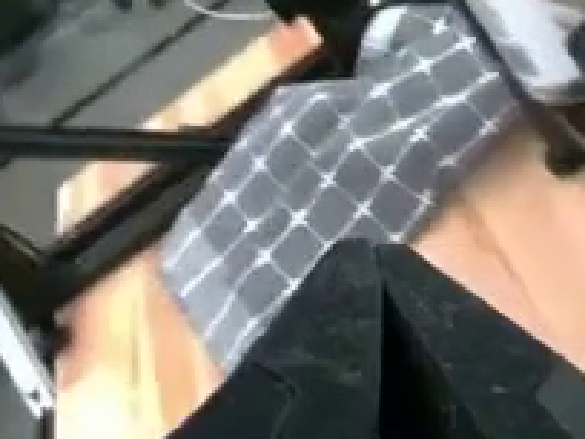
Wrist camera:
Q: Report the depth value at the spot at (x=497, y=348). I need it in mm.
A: around 78 mm
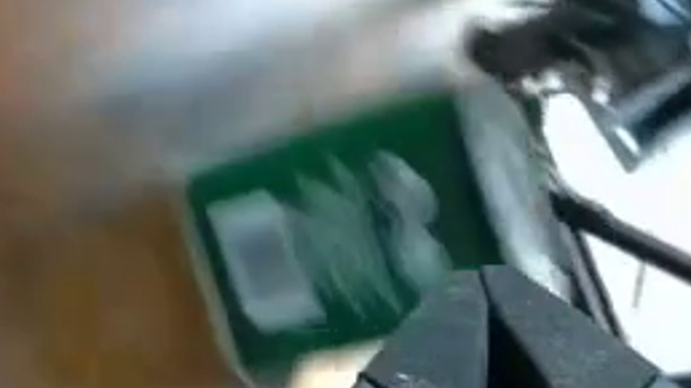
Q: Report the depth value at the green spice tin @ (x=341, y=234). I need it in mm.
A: around 202 mm
